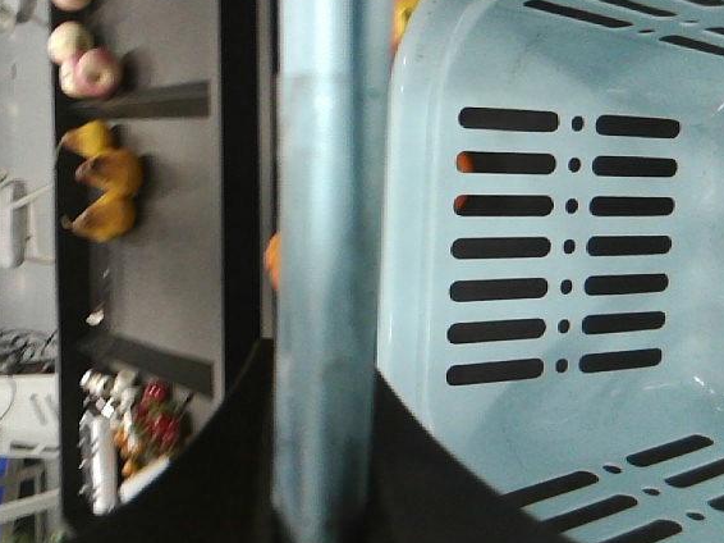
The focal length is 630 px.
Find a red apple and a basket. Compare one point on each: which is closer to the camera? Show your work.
Red apple: pixel (99, 72), depth ≈ 111.8 cm
Basket: pixel (557, 300), depth ≈ 27.2 cm
Compare the depths: 27.2 < 111.8
Closer: basket
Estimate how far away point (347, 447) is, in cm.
8.2
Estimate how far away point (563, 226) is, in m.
0.270
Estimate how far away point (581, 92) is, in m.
0.260
